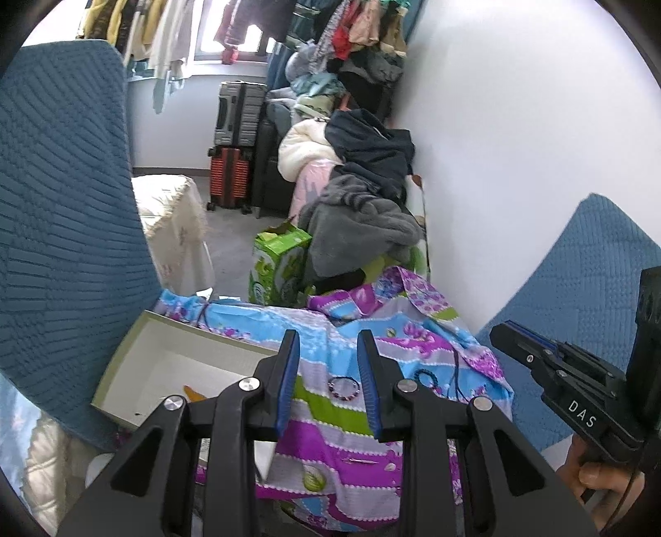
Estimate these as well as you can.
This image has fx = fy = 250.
Depth estimate for the spot at pixel (374, 373), please. Answer in a sentence.
=> Looking through the camera, the spot at pixel (374, 373) is about 0.09 meters away.
Distance of the spot at pixel (227, 72) from the lens? Tell me briefly.
=> The spot at pixel (227, 72) sits 1.33 meters from the camera.
If I'm looking through this camera, how far away is the spot at pixel (240, 174)? Answer in a sentence.
=> Looking through the camera, the spot at pixel (240, 174) is about 1.42 meters away.
Between the spot at pixel (389, 439) and the spot at pixel (220, 179), which is at greater depth? Answer in a sentence.
=> As for the spot at pixel (389, 439) and the spot at pixel (220, 179), the farther away is the spot at pixel (220, 179).
Please report the distance between the lens and the spot at pixel (401, 79). Answer in a sentence.
=> The spot at pixel (401, 79) lies at roughly 1.16 meters from the camera.
Give me the depth of the spot at pixel (275, 117). Answer in a sentence.
=> The photo places the spot at pixel (275, 117) at a depth of 1.21 meters.
